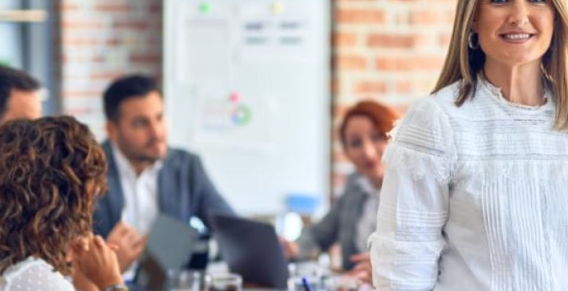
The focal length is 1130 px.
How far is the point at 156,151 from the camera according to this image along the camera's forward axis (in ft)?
12.4

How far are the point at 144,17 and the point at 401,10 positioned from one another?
2184 millimetres

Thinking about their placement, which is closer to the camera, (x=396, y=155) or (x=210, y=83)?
(x=396, y=155)

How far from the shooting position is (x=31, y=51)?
633 centimetres

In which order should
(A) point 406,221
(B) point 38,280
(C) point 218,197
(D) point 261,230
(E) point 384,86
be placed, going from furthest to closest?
(E) point 384,86 → (C) point 218,197 → (D) point 261,230 → (B) point 38,280 → (A) point 406,221

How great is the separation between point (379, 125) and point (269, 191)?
4.58 feet

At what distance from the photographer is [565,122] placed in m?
1.76

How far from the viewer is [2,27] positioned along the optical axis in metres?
6.30

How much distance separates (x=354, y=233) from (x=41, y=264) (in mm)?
1571

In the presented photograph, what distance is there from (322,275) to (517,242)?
51.9 inches

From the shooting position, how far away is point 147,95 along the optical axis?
150 inches

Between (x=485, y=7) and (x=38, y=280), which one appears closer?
(x=485, y=7)

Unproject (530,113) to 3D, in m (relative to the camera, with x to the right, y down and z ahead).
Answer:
(0.39, -0.05, 1.75)

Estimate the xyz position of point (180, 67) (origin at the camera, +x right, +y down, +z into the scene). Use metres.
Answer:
(-0.44, -0.33, 4.85)

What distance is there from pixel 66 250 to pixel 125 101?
5.21 ft

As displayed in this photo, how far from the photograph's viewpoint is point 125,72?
6373 millimetres

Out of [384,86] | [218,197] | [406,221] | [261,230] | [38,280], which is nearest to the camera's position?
[406,221]

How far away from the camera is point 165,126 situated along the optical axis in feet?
12.8

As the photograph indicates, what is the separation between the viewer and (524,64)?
177 cm

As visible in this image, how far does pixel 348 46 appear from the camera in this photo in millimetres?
4619

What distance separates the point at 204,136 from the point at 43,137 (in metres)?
2.64

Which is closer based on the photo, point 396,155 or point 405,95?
point 396,155

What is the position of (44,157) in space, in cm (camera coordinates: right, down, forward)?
(-47, 2, 223)
